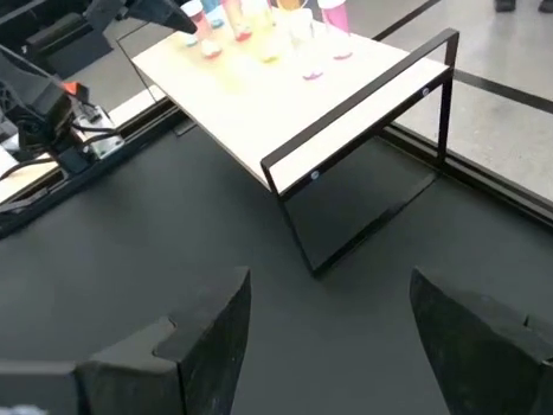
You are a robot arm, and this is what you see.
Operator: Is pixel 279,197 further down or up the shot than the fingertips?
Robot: In the shot, pixel 279,197 appears further up.
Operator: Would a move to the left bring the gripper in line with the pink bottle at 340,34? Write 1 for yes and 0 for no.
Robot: 0
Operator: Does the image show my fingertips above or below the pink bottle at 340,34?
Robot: The fingertips appear below the pink bottle at 340,34 in the image.
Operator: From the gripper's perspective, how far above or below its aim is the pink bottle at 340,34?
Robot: 9.0 cm up in the wrist view.
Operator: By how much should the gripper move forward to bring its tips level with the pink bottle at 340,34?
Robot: Roughly 32.4 cm ahead of the tips.
